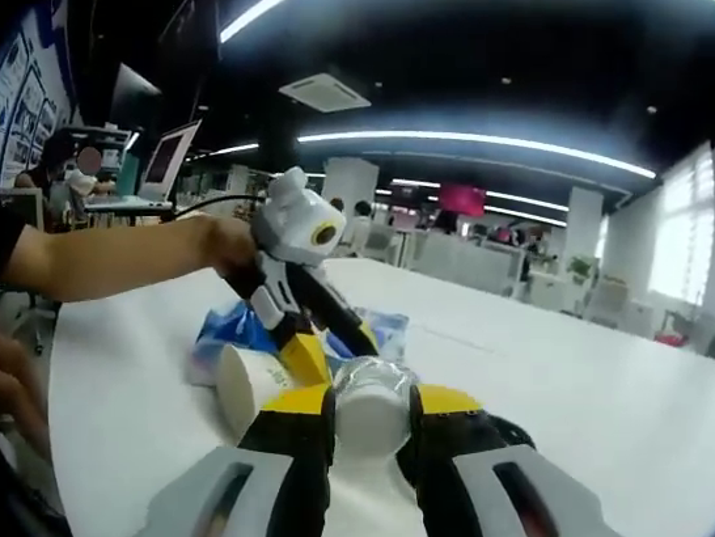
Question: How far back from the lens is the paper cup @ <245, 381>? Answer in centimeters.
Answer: The camera is 16.8 cm from the paper cup @ <245, 381>.

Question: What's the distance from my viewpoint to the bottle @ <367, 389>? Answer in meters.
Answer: About 0.104 m.

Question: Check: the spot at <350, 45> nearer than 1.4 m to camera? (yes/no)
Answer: No.

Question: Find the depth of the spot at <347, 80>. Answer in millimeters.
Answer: 2846 mm.

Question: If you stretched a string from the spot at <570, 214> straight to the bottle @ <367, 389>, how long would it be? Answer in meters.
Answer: Looks like 5.977 m.

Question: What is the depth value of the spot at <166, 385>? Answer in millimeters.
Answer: 204 mm.

